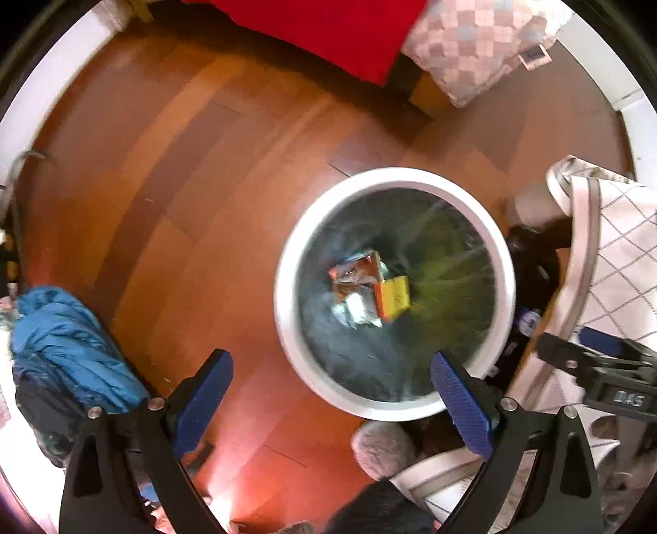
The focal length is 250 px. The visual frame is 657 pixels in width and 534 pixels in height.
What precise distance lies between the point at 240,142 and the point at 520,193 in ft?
2.322

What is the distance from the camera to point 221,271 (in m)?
0.472

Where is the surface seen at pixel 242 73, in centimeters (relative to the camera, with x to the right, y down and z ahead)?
(-23.0, -52.9, 46.1)

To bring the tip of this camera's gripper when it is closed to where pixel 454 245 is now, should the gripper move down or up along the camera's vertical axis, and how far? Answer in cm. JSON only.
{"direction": "up", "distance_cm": 7.6}

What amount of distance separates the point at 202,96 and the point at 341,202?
57.7 centimetres

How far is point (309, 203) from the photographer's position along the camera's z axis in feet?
1.579

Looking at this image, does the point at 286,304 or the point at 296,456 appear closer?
the point at 286,304

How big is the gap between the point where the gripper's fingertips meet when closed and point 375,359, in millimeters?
227

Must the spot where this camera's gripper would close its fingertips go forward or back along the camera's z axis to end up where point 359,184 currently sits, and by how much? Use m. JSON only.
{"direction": "forward", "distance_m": 0.081}

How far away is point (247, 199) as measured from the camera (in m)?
0.473

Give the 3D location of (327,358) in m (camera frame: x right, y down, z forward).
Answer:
(-0.004, 0.087, 0.266)

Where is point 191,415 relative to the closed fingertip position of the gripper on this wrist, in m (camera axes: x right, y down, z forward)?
(-0.050, 0.014, -0.060)

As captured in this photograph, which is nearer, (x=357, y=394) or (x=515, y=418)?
(x=515, y=418)

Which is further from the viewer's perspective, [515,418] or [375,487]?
[375,487]

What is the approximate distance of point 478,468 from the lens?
0.730ft

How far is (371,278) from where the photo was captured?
1.305 feet

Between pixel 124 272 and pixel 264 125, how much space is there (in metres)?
0.476

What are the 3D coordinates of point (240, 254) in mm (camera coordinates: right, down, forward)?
(-178, -47, 474)

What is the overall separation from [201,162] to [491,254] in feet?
1.857

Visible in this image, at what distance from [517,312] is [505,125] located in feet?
1.780

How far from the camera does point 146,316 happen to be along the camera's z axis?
46.1cm

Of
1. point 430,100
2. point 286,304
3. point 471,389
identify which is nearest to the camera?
point 471,389

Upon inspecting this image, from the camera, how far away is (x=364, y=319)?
0.429 meters

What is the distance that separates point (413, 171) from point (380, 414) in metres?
0.238

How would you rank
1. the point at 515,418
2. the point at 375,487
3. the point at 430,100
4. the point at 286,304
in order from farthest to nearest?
the point at 430,100 > the point at 375,487 > the point at 286,304 > the point at 515,418

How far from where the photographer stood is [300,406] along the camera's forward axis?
0.486 meters

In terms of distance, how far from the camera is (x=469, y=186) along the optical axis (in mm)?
500
